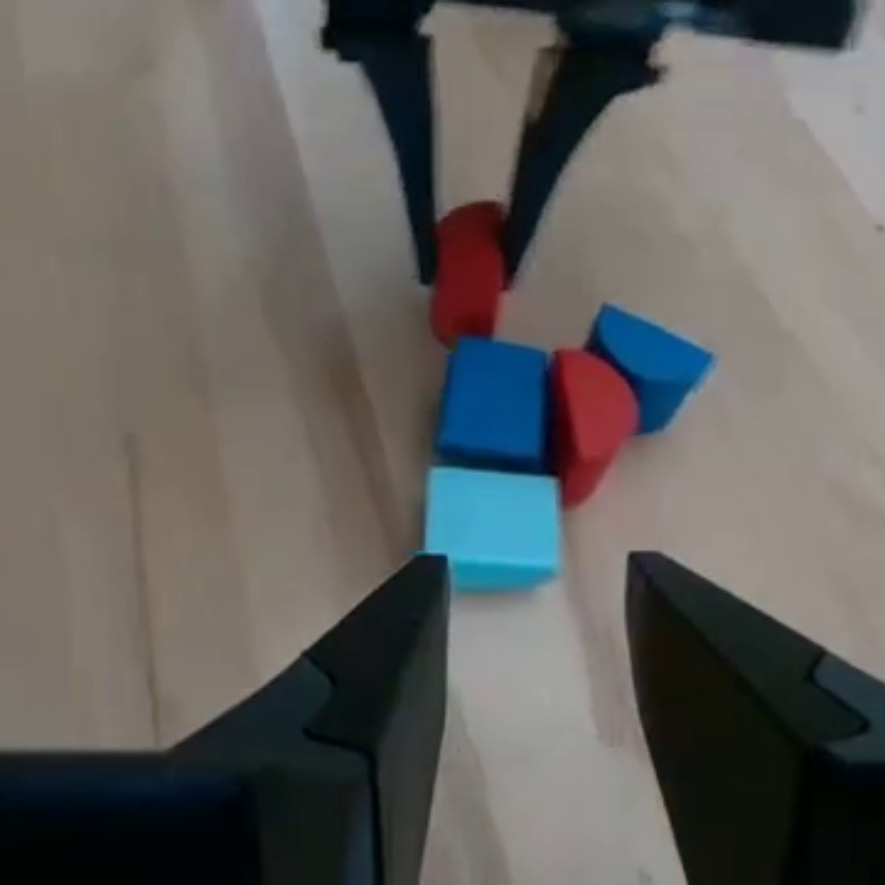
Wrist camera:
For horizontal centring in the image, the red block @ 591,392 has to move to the left.
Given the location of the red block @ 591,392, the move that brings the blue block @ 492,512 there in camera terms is 2.8cm to the right, 3.3cm up and 1.2cm forward.
